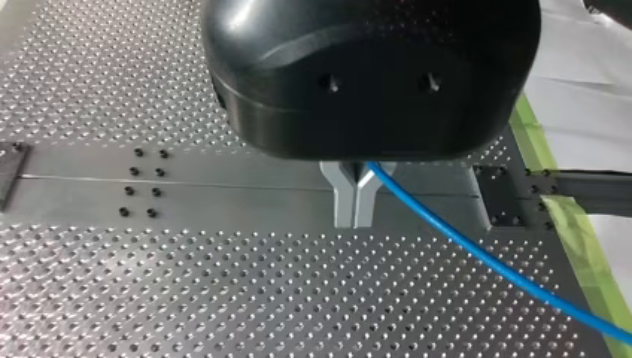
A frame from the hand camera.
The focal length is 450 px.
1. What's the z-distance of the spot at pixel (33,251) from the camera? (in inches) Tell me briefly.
The estimated depth of the spot at pixel (33,251) from the camera is 19.1 inches.
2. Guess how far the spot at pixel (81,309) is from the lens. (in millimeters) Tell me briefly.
In camera coordinates, the spot at pixel (81,309) has a depth of 455 millimeters.
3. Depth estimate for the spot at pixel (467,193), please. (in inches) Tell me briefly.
The spot at pixel (467,193) is at a depth of 24.0 inches.
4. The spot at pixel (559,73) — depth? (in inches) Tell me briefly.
In this image, the depth of the spot at pixel (559,73) is roughly 31.5 inches.
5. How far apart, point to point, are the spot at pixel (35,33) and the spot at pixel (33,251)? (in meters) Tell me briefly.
From the spot at pixel (35,33) to the spot at pixel (33,251) it is 0.381 meters.
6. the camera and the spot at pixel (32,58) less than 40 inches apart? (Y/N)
Y.
